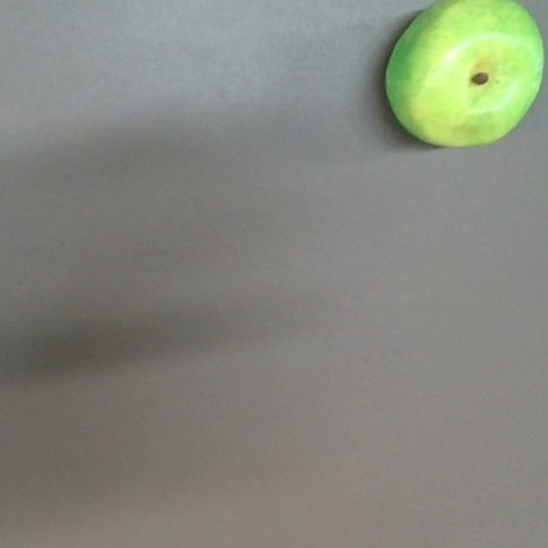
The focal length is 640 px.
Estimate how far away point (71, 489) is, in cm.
50.0
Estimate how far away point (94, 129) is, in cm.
39.8
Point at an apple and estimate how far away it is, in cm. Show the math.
Location: (466, 71)
Edges: (387, 71), (543, 71)
Apparent size = 543 − 387 = 156 px
Actual size ≈ 8.3 cm
Distance = focal length × actual size ÷ apparent size = 640 × 8.3 ÷ 156 = 34.1 cm
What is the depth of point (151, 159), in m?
0.41
